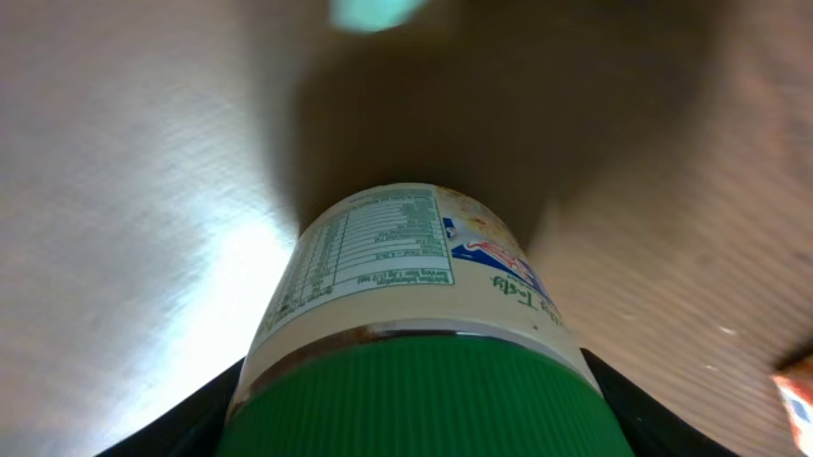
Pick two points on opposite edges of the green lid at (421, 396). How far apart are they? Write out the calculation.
Physical size ≈ 5.1 cm
Edge pixels: (258, 396), (600, 396)
Size in pixels = 600 - 258 = 342 px
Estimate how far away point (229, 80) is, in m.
0.097
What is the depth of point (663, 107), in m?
0.116
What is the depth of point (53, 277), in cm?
11.1
